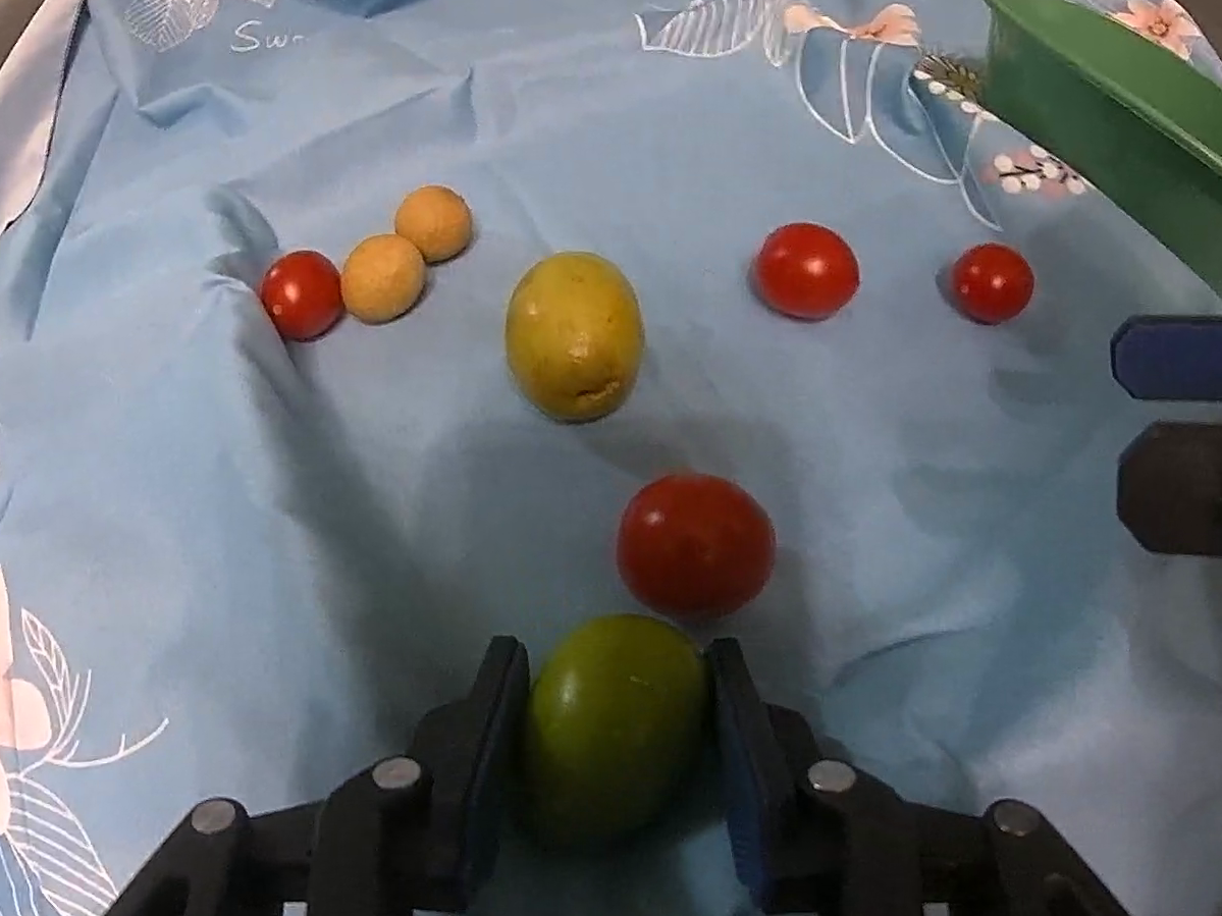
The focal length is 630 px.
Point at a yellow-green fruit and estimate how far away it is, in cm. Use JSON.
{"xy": [576, 334], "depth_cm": 13.8}
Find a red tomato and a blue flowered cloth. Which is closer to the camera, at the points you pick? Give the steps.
Red tomato: at (695, 541), depth ≈ 11.6 cm
Blue flowered cloth: at (377, 89), depth ≈ 19.9 cm
Comparison: 11.6 < 19.9
Closer: red tomato
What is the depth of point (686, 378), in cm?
16.6
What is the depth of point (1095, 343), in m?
0.161
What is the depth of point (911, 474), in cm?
14.9
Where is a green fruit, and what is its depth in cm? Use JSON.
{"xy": [609, 732], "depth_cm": 9.5}
